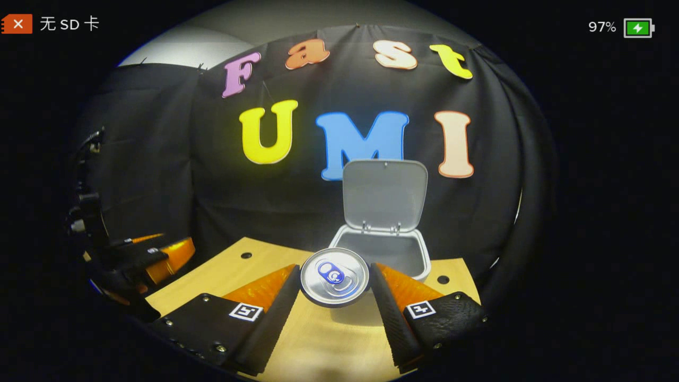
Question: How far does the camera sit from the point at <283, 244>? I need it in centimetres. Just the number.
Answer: 80.4

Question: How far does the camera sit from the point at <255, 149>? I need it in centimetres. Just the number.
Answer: 64.3

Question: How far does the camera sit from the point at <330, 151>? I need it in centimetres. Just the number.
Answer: 61.9

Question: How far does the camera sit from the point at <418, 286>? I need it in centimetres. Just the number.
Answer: 8.9

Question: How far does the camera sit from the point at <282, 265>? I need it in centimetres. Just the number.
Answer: 60.9

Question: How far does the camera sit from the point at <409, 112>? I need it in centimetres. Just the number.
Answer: 52.2

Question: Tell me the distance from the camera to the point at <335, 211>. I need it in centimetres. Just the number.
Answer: 70.5

